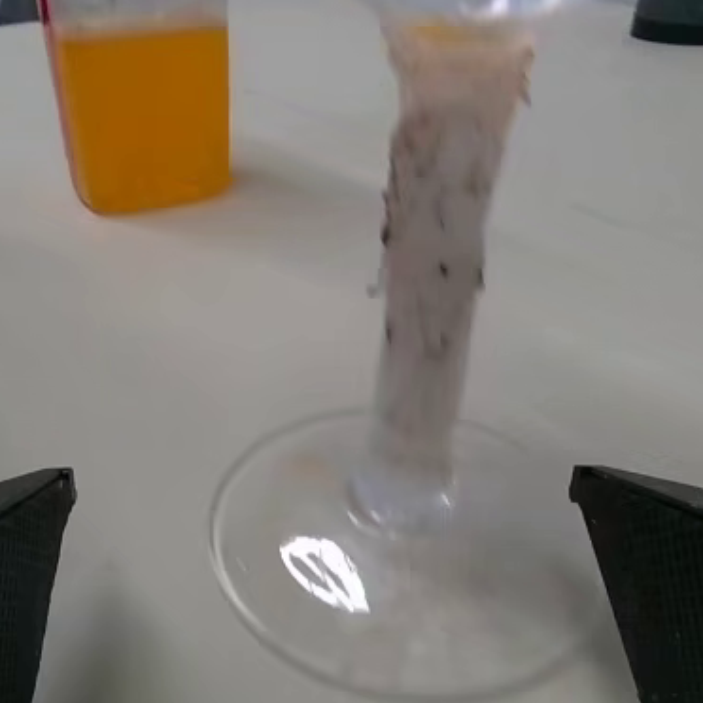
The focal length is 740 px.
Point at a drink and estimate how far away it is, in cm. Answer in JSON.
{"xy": [142, 89], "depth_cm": 24.8}
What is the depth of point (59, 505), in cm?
9.6
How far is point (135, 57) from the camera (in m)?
0.243
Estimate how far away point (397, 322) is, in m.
0.107
